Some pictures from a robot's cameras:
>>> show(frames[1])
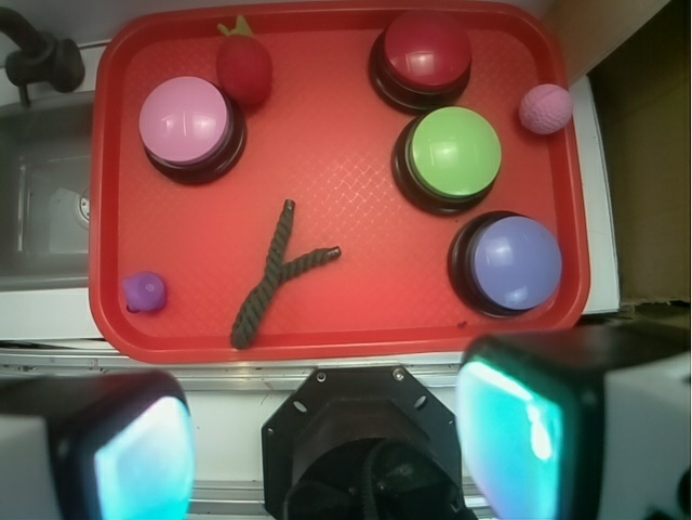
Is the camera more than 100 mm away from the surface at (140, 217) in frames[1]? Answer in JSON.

{"answer": true}

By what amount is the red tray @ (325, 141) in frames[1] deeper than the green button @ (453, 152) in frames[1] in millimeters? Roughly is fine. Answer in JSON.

{"answer_mm": 40}

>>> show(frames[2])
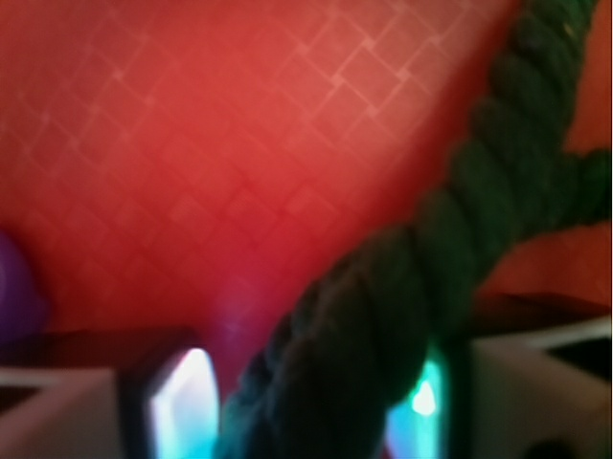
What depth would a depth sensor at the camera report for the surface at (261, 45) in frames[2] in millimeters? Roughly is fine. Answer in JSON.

{"answer_mm": 61}

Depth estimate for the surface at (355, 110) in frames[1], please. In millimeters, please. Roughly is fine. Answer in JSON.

{"answer_mm": 297}

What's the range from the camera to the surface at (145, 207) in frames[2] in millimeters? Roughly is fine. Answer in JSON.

{"answer_mm": 67}

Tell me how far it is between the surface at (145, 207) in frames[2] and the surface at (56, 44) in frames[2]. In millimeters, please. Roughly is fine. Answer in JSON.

{"answer_mm": 40}

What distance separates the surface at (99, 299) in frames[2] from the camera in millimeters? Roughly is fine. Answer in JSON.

{"answer_mm": 70}

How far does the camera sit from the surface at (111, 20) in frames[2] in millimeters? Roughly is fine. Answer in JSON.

{"answer_mm": 61}

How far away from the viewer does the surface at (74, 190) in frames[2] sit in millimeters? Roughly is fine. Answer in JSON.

{"answer_mm": 67}

